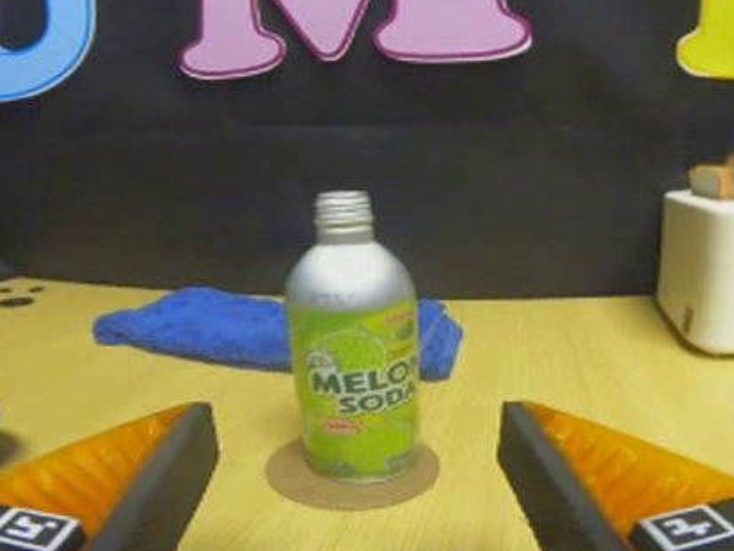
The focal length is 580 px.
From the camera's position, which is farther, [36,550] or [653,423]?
[653,423]

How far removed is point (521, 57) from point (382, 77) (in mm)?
145

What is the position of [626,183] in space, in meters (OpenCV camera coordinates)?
(0.277, -0.104, 0.549)

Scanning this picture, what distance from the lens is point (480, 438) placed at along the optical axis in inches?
14.14

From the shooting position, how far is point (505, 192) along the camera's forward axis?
0.58 m

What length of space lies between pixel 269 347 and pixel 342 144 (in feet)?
0.83

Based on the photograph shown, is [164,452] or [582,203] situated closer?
[164,452]

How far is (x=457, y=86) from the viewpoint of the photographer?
536mm

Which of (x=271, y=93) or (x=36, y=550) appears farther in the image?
(x=271, y=93)

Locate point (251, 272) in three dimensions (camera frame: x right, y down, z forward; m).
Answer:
(-0.137, -0.002, 0.664)

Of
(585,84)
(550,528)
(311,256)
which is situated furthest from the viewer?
(585,84)

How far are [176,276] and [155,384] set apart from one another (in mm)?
266

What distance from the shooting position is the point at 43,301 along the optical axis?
68.6cm

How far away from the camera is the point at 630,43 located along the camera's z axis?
1.593 ft

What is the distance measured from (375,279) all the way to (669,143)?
434mm

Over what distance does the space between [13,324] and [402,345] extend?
54.3 centimetres

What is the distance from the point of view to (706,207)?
0.43 metres

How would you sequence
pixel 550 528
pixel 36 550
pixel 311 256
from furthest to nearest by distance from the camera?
pixel 311 256 > pixel 550 528 > pixel 36 550

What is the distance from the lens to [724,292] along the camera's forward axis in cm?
41.2

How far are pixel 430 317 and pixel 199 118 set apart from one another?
0.35 meters

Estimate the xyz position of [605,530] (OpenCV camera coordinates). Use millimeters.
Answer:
(43, 55, 88)

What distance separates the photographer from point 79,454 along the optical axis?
4.51 inches

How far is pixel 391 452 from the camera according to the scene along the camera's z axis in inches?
11.93
